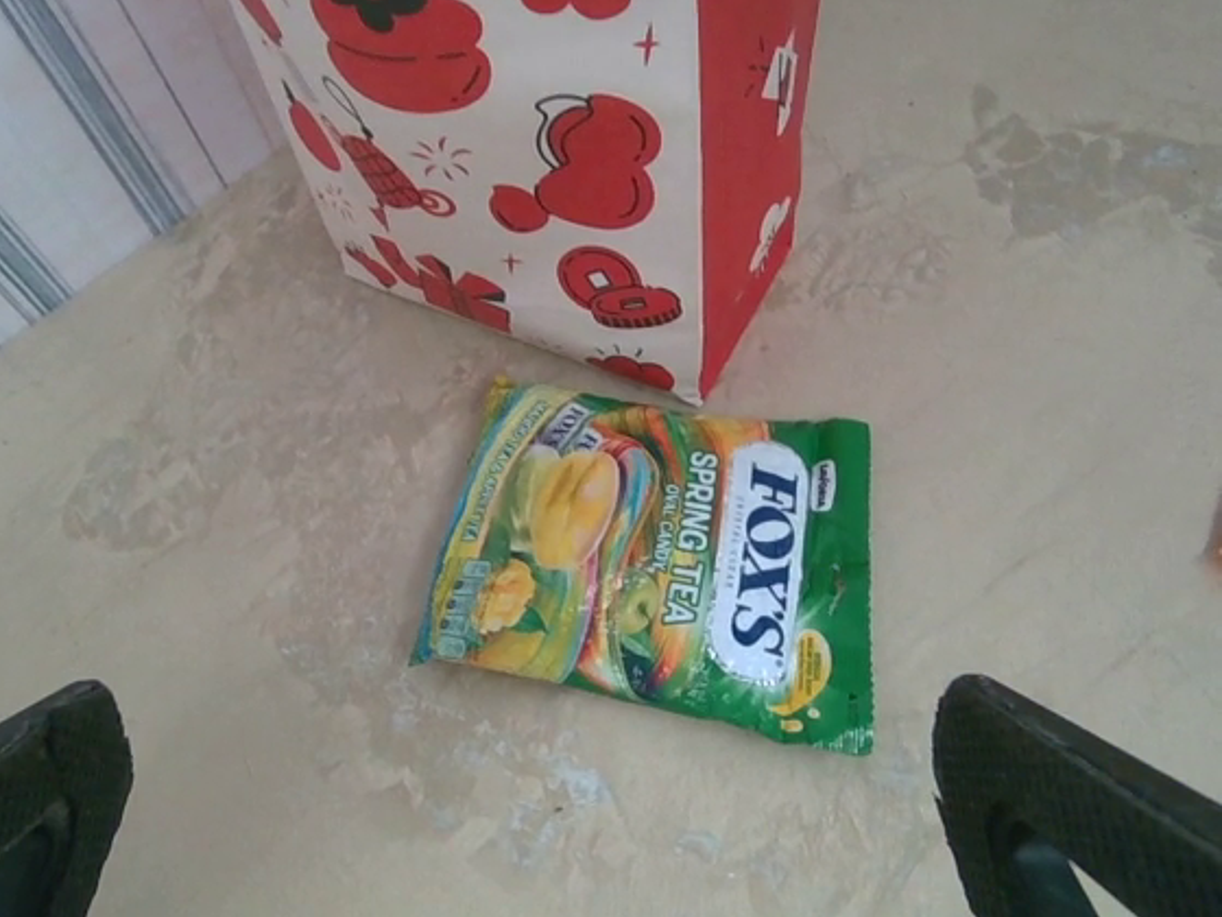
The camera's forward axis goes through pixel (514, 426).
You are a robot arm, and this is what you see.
Report x, y, z in m for the green packet, relative to the camera, with axes x right, y up, z forward.
(0.056, -0.051, 0.312)
